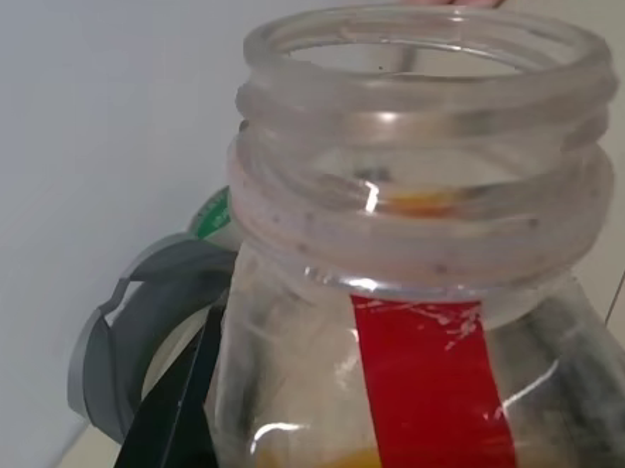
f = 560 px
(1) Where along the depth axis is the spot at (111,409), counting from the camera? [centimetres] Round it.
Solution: 39 cm
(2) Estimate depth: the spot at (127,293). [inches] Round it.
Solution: 18 in
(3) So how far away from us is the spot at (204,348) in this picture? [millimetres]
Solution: 72 mm
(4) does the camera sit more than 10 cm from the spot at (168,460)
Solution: Nope
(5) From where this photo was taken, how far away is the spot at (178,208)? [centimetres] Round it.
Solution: 52 cm
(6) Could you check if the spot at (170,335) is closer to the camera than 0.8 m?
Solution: Yep
